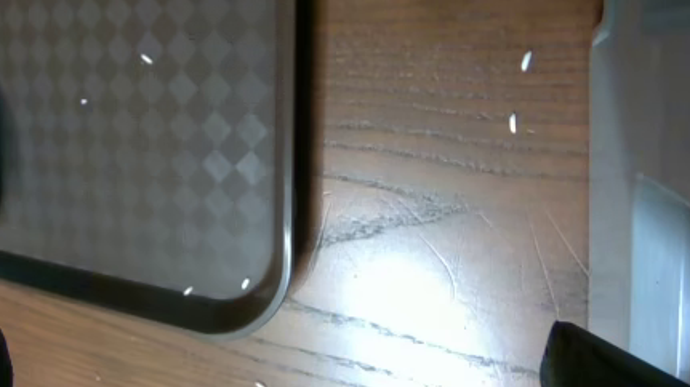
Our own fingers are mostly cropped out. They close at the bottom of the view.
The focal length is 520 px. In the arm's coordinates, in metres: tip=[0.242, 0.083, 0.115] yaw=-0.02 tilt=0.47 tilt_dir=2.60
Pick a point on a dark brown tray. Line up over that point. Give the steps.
Dark brown tray: pixel (98, 13)
Where the gripper would land: (411, 207)
Offset right in the picture ≈ -0.153 m
Offset up in the picture ≈ 0.082 m
Picture right, in the arm's axes = (cos(yaw), sin(yaw)) = (cos(-0.02), sin(-0.02)) = (1.000, -0.020)
Picture up, in the arm's axes = (-sin(yaw), cos(yaw)) = (0.020, 1.000)
Move = offset right * picture right + offset up * picture up = -0.153 * (1.000, -0.020) + 0.082 * (0.020, 1.000) = (-0.151, 0.085) m
New position = tip + move = (0.242, 0.083) + (-0.151, 0.085) = (0.091, 0.168) m
Length of the move = sqrt((-0.151)^2 + 0.085^2) = 0.173 m
Lined up before moving (within 0.02 m)? 0.173 >= 0.02, so no
